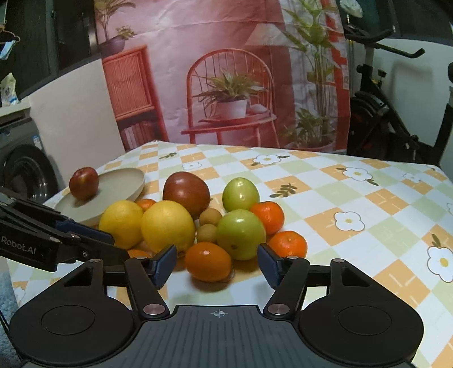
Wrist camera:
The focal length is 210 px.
Between the orange at (208, 262) and the dark red apple at (84, 183), the lens is nearest to the orange.
The orange at (208, 262) has a width of 4 centimeters.
From the lens, the beige plate is about 40 centimeters away.
